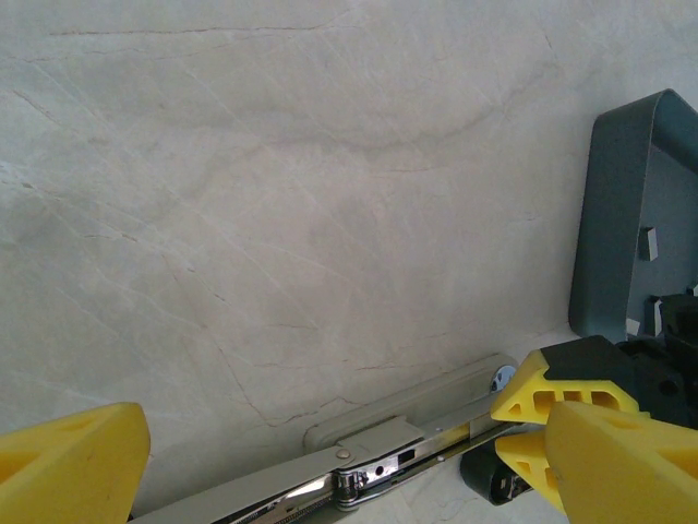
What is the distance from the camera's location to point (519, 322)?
27.9 cm

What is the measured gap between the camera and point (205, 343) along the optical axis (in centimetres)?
16.4

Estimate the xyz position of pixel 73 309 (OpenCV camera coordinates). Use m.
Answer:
(-0.088, 0.015, 0.139)

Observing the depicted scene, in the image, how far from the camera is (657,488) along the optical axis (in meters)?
0.06

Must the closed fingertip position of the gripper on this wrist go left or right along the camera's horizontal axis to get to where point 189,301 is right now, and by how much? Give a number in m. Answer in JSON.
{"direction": "left", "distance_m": 0.058}

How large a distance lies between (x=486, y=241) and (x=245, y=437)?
0.559ft

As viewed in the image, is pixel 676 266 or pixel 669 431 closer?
pixel 669 431

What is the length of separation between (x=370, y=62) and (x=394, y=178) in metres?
0.05

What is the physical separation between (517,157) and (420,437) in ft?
0.58

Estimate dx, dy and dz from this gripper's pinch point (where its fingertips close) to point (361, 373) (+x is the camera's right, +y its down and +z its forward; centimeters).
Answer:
(0.8, 1.8, 11.5)

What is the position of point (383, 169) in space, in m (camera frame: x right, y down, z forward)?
(0.020, -0.045, 0.207)

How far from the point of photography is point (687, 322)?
0.18 meters

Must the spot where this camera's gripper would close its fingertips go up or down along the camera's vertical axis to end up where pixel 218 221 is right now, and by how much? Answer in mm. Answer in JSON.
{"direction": "up", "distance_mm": 51}

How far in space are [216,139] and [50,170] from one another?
55 millimetres

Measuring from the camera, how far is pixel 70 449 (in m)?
0.07

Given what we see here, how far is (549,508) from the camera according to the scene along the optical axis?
1.040ft

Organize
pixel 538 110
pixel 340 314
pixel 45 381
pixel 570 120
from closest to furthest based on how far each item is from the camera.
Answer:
pixel 45 381 < pixel 340 314 < pixel 538 110 < pixel 570 120

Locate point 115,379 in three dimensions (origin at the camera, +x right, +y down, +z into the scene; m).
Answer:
(-0.079, 0.040, 0.147)

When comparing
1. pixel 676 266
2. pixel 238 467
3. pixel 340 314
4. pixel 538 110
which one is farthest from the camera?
pixel 676 266

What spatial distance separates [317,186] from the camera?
187 mm

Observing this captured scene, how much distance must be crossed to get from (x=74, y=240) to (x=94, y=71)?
55 mm

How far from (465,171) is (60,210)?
193 millimetres

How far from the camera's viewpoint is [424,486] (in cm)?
23.9

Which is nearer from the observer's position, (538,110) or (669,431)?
(669,431)

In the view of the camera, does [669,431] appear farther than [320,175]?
No

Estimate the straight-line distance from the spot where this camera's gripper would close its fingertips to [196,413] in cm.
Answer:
9.4

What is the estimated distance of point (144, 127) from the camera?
0.15 meters
